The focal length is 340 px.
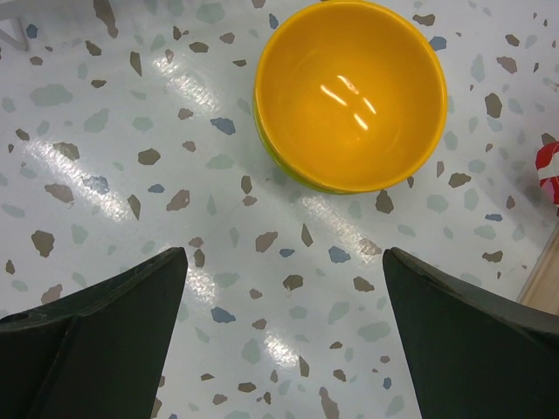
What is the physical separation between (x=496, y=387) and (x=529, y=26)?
0.34 metres

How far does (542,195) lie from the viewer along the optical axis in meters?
0.30

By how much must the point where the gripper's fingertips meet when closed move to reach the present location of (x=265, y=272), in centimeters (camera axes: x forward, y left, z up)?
(11.9, 1.5, -2.7)

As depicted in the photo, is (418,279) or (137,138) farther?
(137,138)

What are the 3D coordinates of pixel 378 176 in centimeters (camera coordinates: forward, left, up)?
(20.0, -5.4, 2.2)

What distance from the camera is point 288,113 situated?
22.8 centimetres

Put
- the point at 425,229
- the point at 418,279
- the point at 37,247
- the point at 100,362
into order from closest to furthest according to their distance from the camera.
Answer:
1. the point at 100,362
2. the point at 418,279
3. the point at 37,247
4. the point at 425,229

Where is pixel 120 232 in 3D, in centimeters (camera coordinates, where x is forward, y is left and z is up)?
(25.3, 12.3, -1.3)

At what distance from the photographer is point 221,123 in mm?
260

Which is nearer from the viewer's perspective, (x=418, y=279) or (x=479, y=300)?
(x=479, y=300)

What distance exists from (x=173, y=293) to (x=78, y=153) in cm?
17.4

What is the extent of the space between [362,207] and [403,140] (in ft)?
0.25

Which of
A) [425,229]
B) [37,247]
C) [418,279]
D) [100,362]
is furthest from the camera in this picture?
[425,229]

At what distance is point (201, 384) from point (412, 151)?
8.98 inches

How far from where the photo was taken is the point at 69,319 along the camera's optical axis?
0.07 meters

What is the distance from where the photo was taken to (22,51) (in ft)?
0.79

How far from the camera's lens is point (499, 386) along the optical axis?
2.72 inches

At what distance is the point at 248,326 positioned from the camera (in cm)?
26.8

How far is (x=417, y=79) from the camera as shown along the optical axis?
0.21 m

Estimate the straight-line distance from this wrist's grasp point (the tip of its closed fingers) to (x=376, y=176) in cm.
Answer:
8.5

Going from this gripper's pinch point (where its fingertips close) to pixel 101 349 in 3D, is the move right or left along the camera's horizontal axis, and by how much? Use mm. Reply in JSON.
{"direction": "left", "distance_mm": 43}

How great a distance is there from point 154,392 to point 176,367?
6.40 inches

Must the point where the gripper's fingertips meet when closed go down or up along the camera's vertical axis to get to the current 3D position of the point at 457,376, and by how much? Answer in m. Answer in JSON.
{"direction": "down", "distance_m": 0.023}

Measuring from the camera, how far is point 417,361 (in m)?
0.11

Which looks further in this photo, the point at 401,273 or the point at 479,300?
the point at 401,273

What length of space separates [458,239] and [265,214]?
0.16m

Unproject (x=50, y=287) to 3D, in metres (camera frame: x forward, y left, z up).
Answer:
(0.248, 0.172, -0.053)
